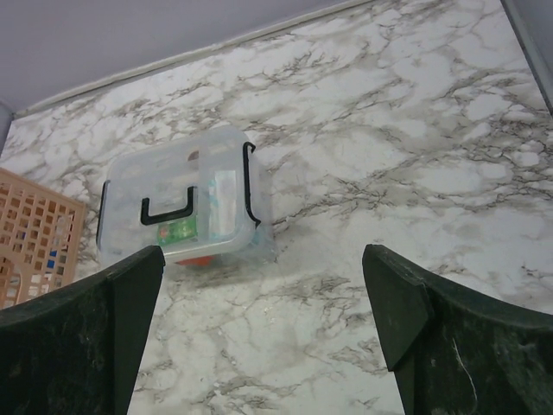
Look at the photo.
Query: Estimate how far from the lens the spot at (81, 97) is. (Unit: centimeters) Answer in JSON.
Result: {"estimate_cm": 81.1}
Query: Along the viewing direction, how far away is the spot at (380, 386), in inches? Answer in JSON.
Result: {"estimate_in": 15.9}
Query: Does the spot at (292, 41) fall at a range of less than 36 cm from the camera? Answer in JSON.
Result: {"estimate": false}
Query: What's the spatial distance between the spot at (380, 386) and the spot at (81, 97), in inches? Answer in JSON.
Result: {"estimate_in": 34.1}
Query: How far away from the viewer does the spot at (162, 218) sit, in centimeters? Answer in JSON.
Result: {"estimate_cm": 42.8}
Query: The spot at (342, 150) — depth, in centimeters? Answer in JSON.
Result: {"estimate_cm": 53.2}
